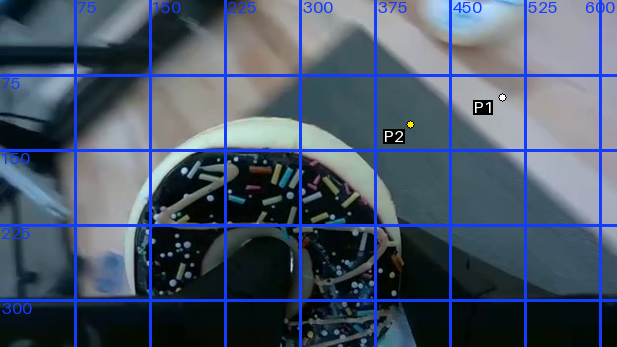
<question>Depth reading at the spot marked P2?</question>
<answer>roughly 11.4 inches</answer>
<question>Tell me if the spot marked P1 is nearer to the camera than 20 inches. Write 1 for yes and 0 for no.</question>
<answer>1</answer>
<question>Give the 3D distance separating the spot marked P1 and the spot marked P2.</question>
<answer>roughly 3.1 inches</answer>
